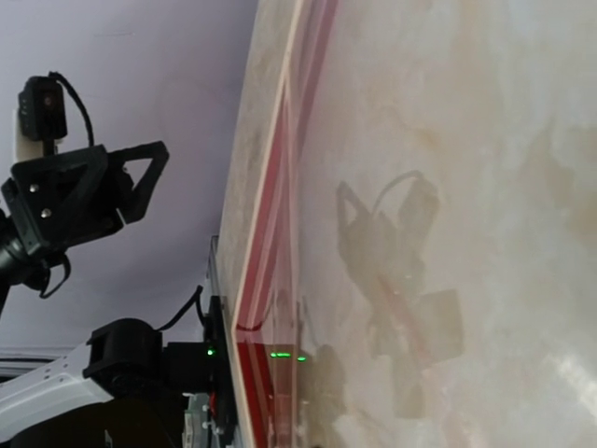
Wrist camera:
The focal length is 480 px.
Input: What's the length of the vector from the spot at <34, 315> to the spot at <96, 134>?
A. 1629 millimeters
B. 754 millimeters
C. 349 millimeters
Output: C.
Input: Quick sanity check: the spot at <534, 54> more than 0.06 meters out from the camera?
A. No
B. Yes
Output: B.
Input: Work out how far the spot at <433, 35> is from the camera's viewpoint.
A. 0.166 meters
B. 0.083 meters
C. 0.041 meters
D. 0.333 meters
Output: A.
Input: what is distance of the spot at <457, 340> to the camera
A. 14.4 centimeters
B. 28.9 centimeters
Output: A.
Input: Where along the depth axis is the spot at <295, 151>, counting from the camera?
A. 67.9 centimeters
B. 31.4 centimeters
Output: B.
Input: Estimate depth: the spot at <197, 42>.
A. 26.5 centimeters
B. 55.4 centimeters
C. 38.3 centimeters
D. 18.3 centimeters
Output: B.
